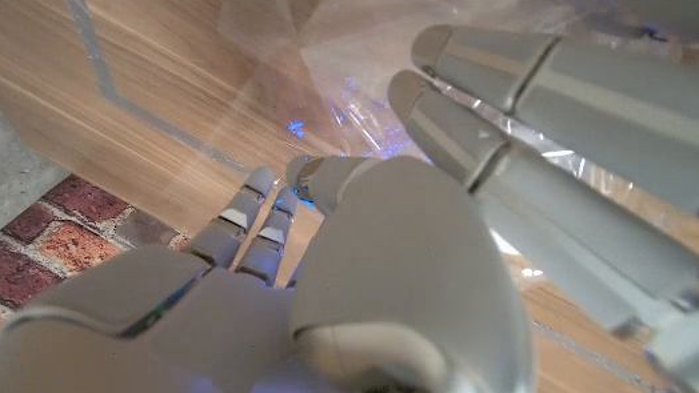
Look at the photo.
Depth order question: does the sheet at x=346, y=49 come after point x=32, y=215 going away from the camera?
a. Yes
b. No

b.

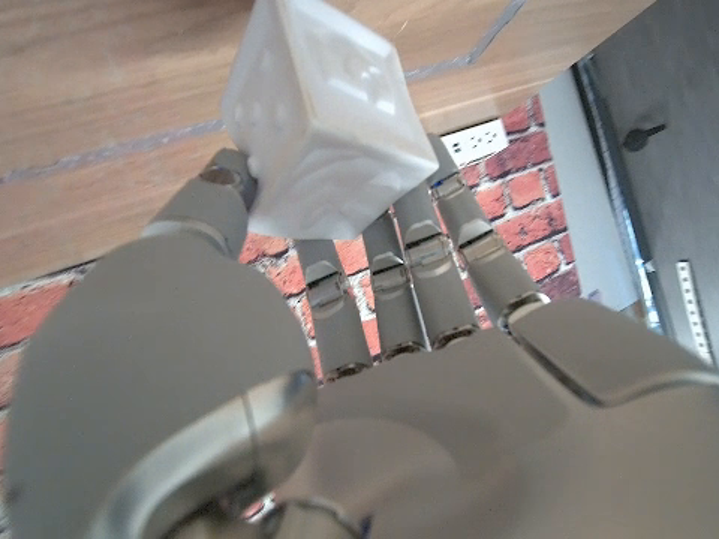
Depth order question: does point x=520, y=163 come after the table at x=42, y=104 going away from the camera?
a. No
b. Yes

b.

